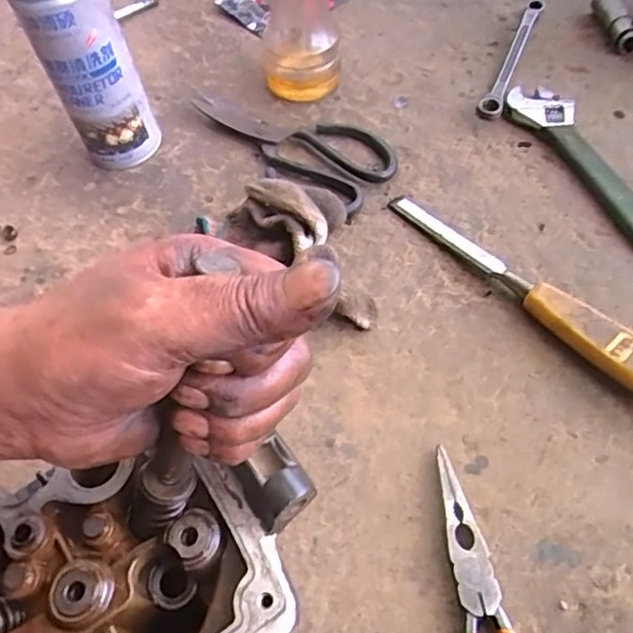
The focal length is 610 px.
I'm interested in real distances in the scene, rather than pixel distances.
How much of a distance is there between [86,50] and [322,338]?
27.1cm

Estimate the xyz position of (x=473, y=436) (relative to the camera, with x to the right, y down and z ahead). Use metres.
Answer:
(0.098, 0.075, 0.380)

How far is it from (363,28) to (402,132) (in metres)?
0.17

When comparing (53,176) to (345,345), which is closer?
(345,345)

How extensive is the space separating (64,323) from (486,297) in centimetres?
31.5

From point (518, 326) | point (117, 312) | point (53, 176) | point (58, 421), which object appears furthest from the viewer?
point (53, 176)

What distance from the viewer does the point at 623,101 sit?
55.4 cm

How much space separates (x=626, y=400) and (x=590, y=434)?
37 millimetres

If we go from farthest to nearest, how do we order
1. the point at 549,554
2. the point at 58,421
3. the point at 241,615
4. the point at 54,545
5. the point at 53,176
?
1. the point at 53,176
2. the point at 549,554
3. the point at 54,545
4. the point at 241,615
5. the point at 58,421

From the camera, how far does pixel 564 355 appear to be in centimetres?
40.6

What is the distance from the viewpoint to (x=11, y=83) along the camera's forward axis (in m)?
0.62

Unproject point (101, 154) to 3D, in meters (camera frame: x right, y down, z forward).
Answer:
(-0.184, -0.139, 0.515)

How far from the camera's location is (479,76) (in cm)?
58.4

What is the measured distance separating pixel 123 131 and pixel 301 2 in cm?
18.9

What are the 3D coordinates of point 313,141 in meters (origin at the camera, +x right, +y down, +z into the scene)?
(-0.003, -0.154, 0.529)

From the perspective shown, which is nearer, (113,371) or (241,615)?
(113,371)

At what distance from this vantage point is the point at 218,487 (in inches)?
11.17

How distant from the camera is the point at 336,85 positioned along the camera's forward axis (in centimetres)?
56.8

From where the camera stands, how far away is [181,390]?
0.22 meters

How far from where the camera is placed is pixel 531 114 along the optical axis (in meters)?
0.54

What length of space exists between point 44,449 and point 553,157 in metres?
0.46

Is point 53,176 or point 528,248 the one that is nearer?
point 528,248

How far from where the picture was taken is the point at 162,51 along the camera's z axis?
0.63m
